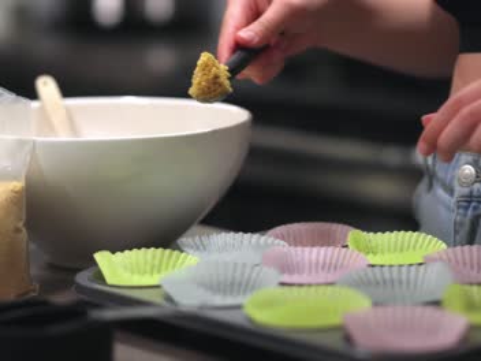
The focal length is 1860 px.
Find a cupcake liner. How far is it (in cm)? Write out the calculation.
Position in the image: (304, 306)
Edges: (243, 309), (369, 302)
Apparent size = sqrt((369 - 243)**2 + (309 - 302)**2) = 126 px
Actual size ~ 7.4 cm
Distance = focal length * actual size / apparent size = 1860 * 7.4 / 126 = 109.2 cm
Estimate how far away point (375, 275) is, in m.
1.15
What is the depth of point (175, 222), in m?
1.31
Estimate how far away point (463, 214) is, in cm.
143.6
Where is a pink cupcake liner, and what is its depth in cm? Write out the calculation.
Position in the image: (405, 328)
Edges: (345, 327), (468, 330)
Apparent size = sqrt((468 - 345)**2 + (330 - 327)**2) = 123 px
Actual size ~ 7.0 cm
Distance = focal length * actual size / apparent size = 1860 * 7.0 / 123 = 105.9 cm
